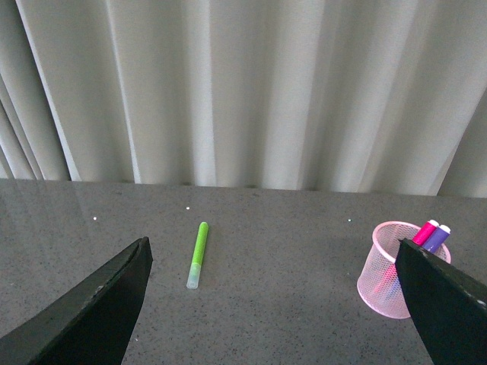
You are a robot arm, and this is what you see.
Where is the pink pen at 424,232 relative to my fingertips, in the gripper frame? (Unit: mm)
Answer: It's 201mm to the right, 151mm down and 198mm forward in the gripper's frame.
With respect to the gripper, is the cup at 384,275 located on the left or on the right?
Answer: Confirmed: right.
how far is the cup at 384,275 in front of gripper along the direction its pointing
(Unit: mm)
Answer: Estimated 195mm.
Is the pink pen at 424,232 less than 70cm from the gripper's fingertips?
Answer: Yes
